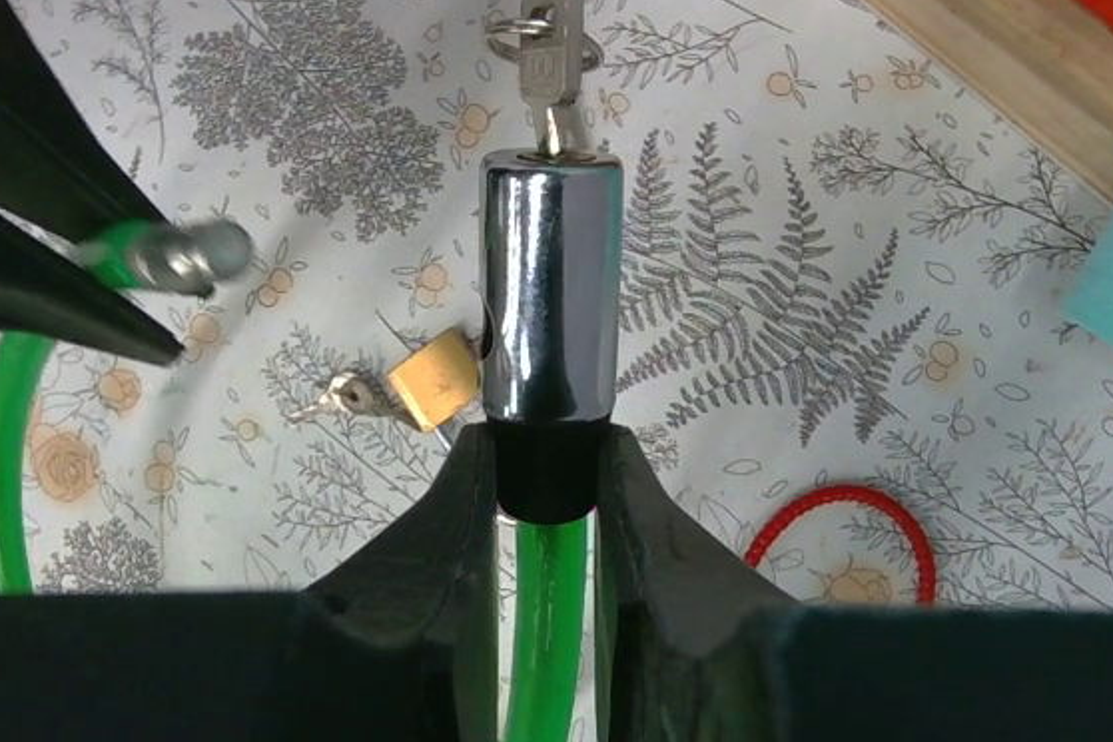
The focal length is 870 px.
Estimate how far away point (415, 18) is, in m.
0.320
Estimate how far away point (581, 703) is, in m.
0.301
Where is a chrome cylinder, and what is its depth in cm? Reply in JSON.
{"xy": [551, 198], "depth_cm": 12.6}
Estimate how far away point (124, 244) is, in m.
0.148
